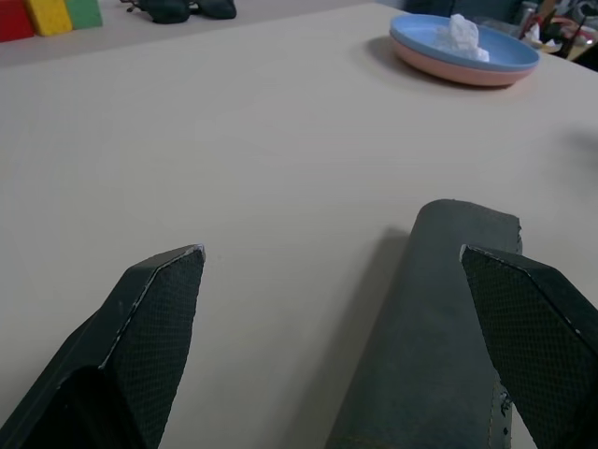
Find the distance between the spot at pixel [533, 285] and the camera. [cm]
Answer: 7.2 centimetres, roughly.
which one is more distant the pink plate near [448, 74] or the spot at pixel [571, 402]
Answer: That's the pink plate near [448, 74].
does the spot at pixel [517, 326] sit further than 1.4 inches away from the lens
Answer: yes
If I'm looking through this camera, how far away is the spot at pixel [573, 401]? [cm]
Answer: The depth is 6.1 centimetres.
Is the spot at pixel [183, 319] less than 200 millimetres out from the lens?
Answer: yes
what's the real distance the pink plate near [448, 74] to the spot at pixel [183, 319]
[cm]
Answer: My estimate is 43.2 centimetres.
